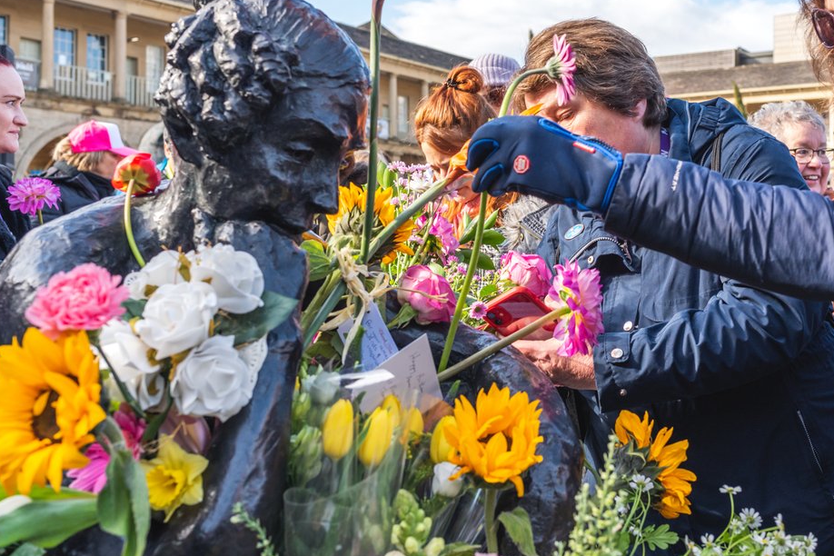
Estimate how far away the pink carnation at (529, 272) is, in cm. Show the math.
Endpoints: (501, 258), (550, 284)
Actual size ≈ 9.3 cm
Size in the image = √((550 - 501)² + (284 - 258)²) = 55 px
Focal length ≈ 930 px
Depth = focal length × actual size / size in the image = 930 × 9.3 / 55 = 157.3 cm
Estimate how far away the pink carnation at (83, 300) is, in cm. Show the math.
Endpoints: (27, 321), (123, 286)
Actual size ≈ 9.3 cm
Size in the image = √((123 - 27)² + (321 - 286)²) = 102 px
Depth = focal length × actual size / size in the image = 930 × 9.3 / 102 = 84.8 cm
